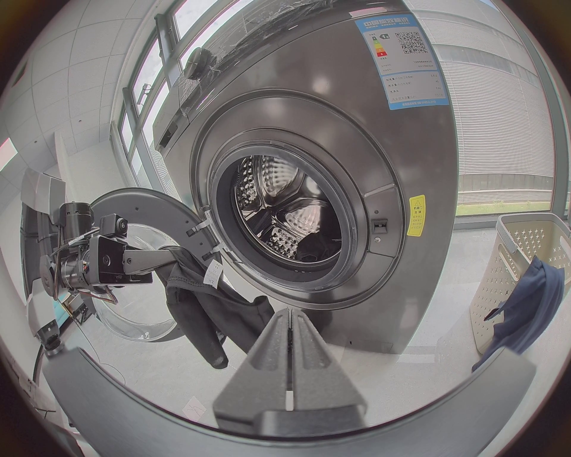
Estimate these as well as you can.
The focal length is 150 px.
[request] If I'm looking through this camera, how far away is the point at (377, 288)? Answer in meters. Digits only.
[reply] 0.237
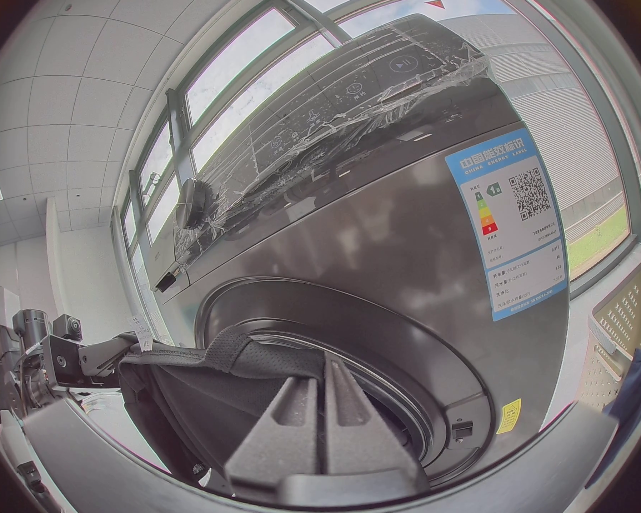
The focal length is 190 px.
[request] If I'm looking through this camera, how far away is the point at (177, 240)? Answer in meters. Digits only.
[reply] 0.218
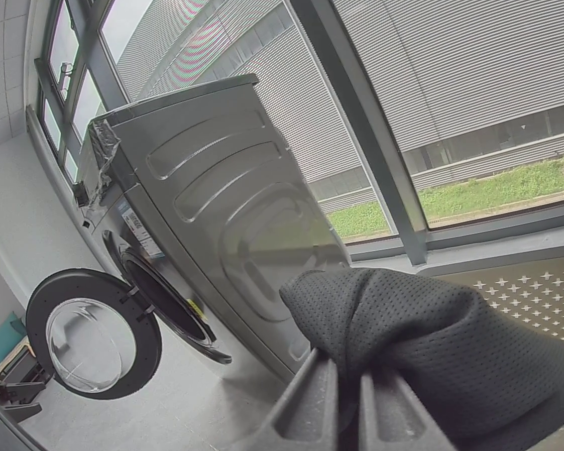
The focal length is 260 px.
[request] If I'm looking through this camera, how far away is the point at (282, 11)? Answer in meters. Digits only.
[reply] 0.780
